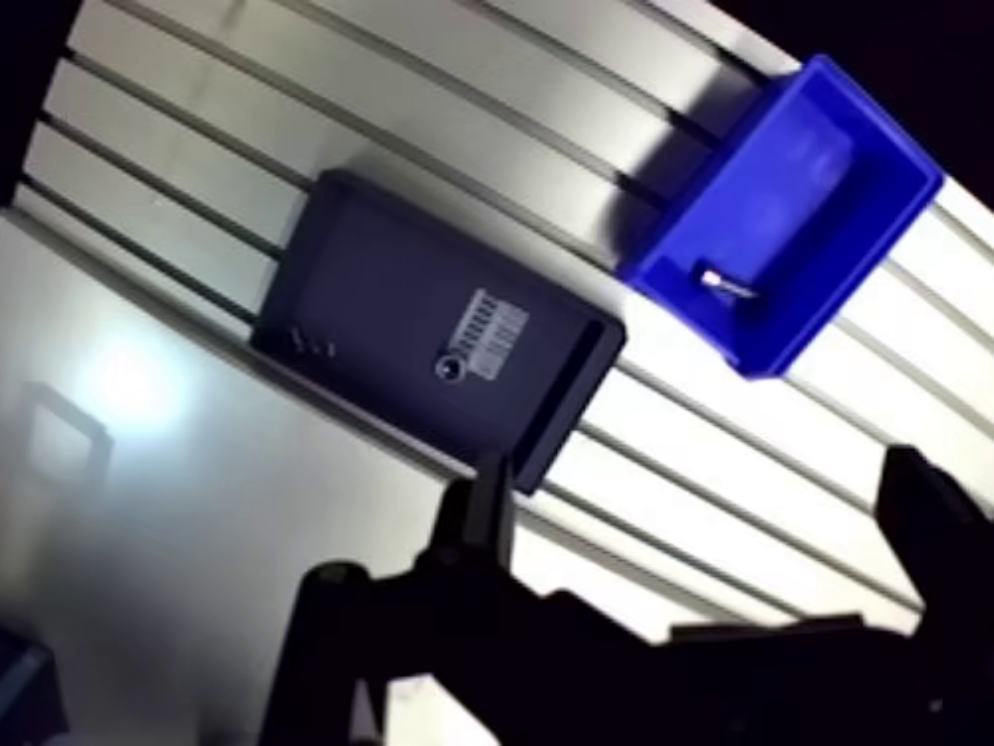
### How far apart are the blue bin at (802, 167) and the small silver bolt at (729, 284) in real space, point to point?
It's about 3.5 inches.

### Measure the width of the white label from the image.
About 1.4 inches.

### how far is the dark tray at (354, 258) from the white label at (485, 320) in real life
3.6 inches or so.

